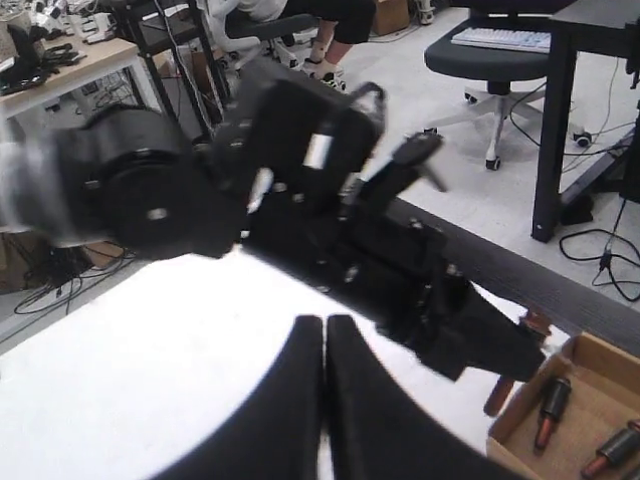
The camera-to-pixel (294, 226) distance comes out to 27.0 centimeters.
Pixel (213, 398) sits 56.0 centimeters from the camera.
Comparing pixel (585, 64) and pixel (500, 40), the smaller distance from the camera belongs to pixel (500, 40).
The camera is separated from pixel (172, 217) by 26.0 centimeters.
